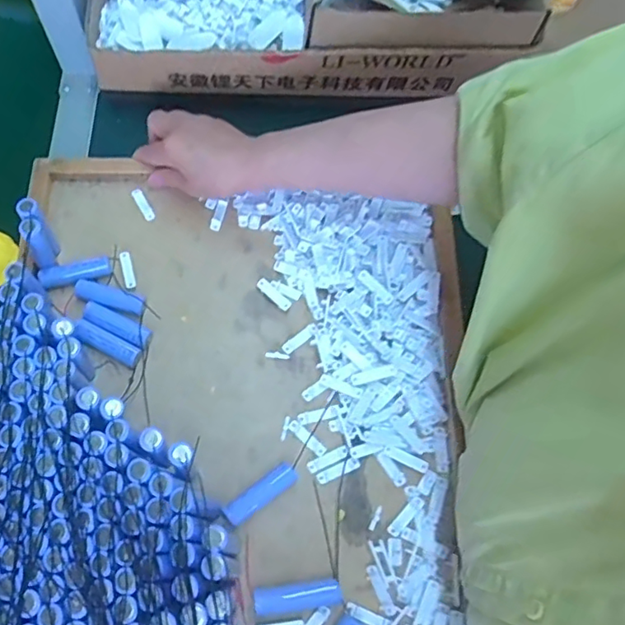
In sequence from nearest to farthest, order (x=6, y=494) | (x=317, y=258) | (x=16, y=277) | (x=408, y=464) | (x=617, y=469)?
(x=617, y=469), (x=6, y=494), (x=16, y=277), (x=408, y=464), (x=317, y=258)

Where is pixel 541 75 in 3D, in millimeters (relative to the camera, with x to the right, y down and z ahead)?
(119, -127, 342)

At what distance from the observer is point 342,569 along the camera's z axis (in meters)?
0.44

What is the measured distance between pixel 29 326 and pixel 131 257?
0.415 feet

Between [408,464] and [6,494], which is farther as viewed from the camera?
[408,464]

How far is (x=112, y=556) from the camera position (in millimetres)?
358

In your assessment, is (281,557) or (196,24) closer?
(281,557)

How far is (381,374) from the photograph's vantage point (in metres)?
0.48

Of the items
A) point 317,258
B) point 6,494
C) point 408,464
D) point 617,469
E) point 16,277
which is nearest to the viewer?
point 617,469

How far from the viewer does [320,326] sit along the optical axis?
0.50 metres

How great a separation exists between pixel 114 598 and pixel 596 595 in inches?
10.93

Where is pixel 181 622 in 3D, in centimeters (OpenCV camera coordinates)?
(-8.8, 20.8, 34.9)

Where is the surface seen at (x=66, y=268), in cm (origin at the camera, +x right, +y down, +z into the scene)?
(-22.7, -4.1, 48.3)

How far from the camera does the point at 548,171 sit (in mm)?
297

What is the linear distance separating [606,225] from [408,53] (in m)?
0.30

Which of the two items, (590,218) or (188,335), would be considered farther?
(188,335)

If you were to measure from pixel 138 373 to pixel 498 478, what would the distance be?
289mm

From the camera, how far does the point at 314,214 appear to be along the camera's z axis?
0.53m

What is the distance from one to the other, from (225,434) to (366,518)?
0.436 ft

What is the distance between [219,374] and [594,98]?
1.059 ft

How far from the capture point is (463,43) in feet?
1.76

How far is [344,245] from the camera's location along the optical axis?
0.52m

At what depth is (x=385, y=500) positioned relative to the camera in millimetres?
463
